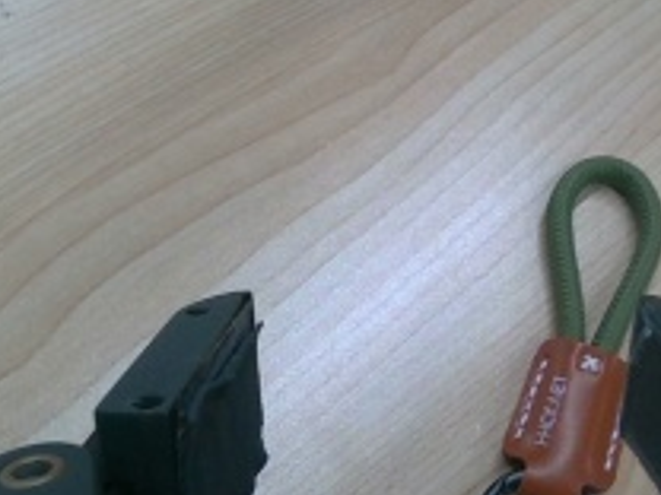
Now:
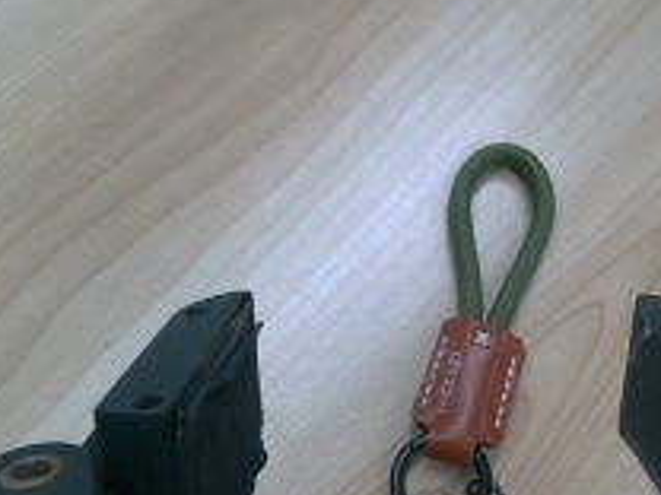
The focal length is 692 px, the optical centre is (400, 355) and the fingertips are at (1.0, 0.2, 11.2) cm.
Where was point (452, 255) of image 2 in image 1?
[549, 271]
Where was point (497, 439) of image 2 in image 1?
[606, 484]
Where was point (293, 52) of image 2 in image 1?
[377, 46]
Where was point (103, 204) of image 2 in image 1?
[154, 181]
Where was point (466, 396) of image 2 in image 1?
[569, 429]
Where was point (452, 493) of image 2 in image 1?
out of view
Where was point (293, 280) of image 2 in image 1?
[366, 283]
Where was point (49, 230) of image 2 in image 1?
[90, 202]
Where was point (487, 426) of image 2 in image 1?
[596, 467]
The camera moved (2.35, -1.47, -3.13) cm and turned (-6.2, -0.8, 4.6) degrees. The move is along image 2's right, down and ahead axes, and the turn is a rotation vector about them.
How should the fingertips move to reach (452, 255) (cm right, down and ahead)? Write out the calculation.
Match in image 1: (549, 271)
Lens distortion: small
Without the rotation = (549, 271) rotated by (6.2, 0.8, -4.6) degrees = (552, 181)
Disparity in x = 552 - 452 = 100 px
Pixels from centre = 552 - 400 = 152 px
Depth = (focal length × move right - pixels from centre × move ahead) / disparity = (692 × 2.35 - 152 × (-3.13)) / 100 = (1626.2 - (-475.76)) / 100 = 2101.96 / 100 = 21.0 cm
Right of the camera = (x - centre x) × depth / focal length = (452 - 400) × 21.0 / 692 = 1.6 cm
Down from the camera = (y - centre y) × depth / focal length = (255 - 355) × 21.0 / 692 = -3.0 cm
Offset = (right, down, depth) - fingertips = (1.6, -3.0, 21.0) - (1.0, 0.2, 11.2) = (0.6, -3.2, 9.8) cm
Between the fingers? no
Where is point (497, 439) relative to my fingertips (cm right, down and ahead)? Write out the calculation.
Match in image 1: (606, 484)
Lens distortion: small
Without the rotation = (606, 484) rotated by (6.2, 0.8, -4.6) degrees = (620, 391)
Disparity in x = 620 - 497 = 123 px
Pixels from centre = 620 - 400 = 220 px
Depth = (focal length × move right - pixels from centre × move ahead) / disparity = (692 × 2.35 - 220 × (-3.13)) / 123 = (1626.2 - (-688.6)) / 123 = 2314.8 / 123 = 18.8 cm
Right of the camera = (x - centre x) × depth / focal length = (497 - 400) × 18.8 / 692 = 2.6 cm
Down from the camera = (y - centre y) × depth / focal length = (439 - 355) × 18.8 / 692 = 2.3 cm
Offset = (right, down, depth) - fingertips = (2.6, 2.3, 18.8) - (1.0, 0.2, 11.2) = (1.6, 2.1, 7.6) cm
Between the fingers? no
